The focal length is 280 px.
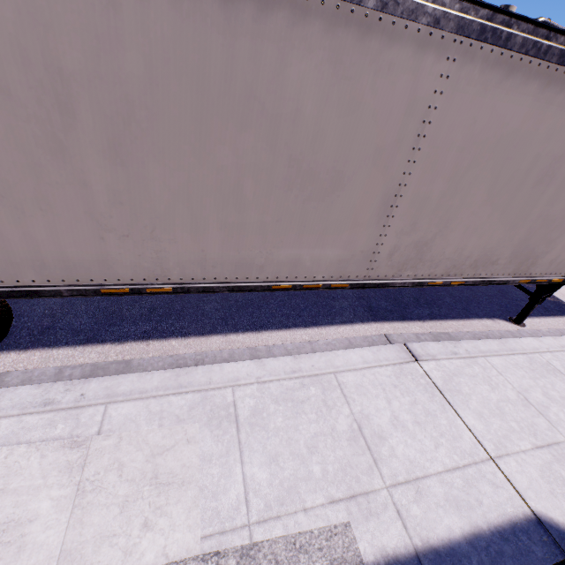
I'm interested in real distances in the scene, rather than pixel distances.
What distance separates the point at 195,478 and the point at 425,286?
12.1 feet

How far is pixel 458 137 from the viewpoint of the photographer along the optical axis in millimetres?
2896

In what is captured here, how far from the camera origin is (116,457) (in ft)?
7.94

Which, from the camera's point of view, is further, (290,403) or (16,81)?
(290,403)

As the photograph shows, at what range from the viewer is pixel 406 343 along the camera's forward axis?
411 cm

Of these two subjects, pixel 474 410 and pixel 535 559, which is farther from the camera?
pixel 474 410

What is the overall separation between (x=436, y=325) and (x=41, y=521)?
18.5 feet

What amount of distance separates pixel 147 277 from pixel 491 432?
13.6 ft

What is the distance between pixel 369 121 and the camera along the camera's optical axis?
2590 millimetres

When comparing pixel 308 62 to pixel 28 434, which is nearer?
pixel 308 62

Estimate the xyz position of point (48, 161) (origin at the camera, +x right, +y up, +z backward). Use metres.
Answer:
(-1.80, 0.94, -2.18)

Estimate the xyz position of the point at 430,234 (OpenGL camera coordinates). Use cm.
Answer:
(187, 61, -357)

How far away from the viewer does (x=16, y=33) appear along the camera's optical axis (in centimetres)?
176

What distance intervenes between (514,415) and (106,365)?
5.00 m

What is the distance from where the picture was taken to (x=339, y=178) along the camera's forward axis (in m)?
2.84

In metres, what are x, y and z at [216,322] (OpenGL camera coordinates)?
(-1.01, -0.62, -4.35)

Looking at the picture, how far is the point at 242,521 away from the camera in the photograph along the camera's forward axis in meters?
2.23

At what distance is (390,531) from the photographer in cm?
230

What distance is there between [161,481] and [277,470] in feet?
3.24

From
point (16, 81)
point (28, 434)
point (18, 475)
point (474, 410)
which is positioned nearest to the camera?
point (16, 81)

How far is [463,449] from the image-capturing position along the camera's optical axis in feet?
9.66

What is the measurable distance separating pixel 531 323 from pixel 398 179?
18.0ft

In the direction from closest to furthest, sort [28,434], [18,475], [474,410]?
[18,475]
[28,434]
[474,410]
